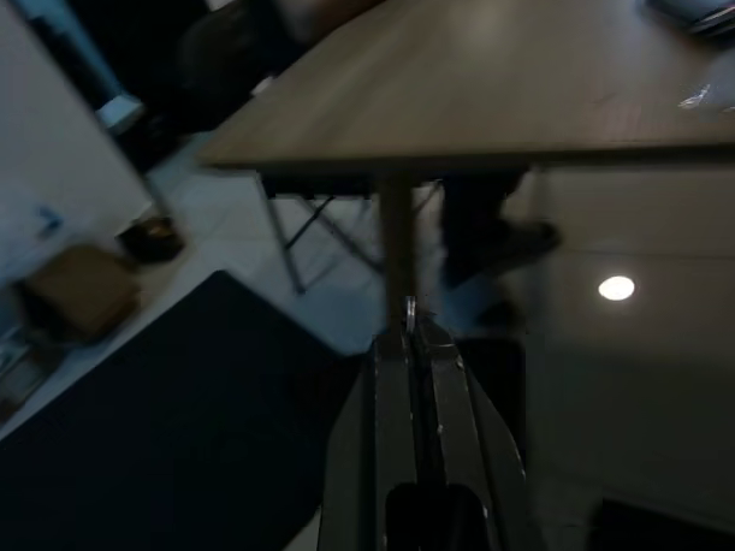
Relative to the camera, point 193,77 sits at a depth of 1006 millimetres.
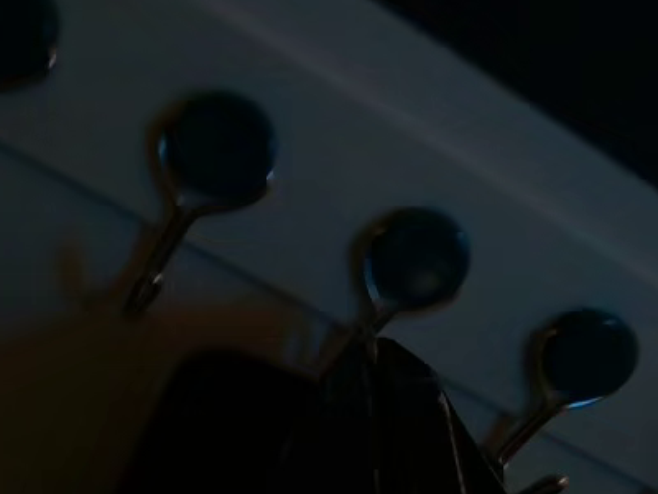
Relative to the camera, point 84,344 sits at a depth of 123 millimetres.
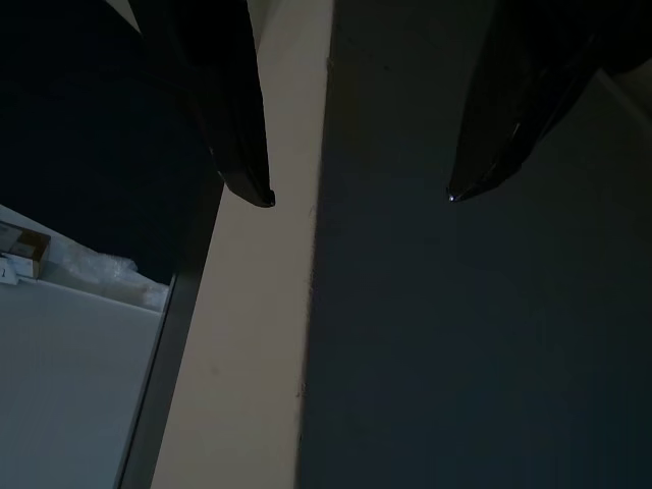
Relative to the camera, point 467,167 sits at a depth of 103 millimetres.
